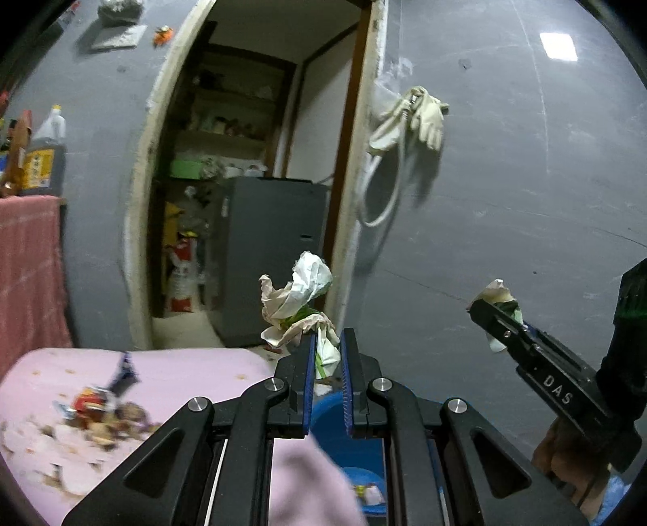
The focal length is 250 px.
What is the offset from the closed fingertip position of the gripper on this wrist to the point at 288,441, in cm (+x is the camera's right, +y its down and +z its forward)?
(-3.9, 14.6, 8.9)

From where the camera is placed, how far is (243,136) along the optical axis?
5.548 ft

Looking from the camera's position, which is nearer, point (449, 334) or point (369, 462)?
point (369, 462)

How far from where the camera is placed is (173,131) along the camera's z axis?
3.592 ft

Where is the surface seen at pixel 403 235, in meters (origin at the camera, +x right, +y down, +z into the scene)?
(0.278, -0.131, 0.842)

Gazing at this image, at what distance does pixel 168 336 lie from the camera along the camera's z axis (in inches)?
45.98

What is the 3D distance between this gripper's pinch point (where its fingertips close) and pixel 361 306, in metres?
0.904

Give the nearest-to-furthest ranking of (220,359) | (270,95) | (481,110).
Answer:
(220,359)
(481,110)
(270,95)

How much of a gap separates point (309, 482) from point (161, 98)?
0.849 metres

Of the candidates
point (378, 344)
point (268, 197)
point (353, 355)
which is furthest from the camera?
point (268, 197)

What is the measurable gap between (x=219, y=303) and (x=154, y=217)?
2.162 feet

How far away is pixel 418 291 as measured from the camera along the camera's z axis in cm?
78.8

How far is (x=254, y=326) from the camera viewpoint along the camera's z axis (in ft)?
3.971

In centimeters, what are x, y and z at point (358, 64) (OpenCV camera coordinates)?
(14.3, -89.9, 78.3)

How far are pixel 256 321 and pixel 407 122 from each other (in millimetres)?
1099

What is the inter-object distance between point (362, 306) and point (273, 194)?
2.077 ft

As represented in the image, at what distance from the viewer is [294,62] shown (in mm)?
1569

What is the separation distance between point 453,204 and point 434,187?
3.62 inches

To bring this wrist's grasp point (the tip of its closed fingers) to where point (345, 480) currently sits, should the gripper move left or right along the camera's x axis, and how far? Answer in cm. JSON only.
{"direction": "right", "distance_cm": 2.1}

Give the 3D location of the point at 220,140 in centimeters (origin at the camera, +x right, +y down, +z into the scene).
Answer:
(-81.7, -103.5, 161.3)

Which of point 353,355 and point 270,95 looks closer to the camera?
point 353,355

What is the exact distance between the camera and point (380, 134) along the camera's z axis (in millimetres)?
711

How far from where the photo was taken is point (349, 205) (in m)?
0.883

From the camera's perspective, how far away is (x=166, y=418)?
8.02 inches

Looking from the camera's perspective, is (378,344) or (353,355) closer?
(353,355)

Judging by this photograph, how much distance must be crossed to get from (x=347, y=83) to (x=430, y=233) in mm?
1058

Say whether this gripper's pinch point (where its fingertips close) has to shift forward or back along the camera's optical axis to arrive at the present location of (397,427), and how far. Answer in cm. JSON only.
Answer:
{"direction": "back", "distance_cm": 7.4}
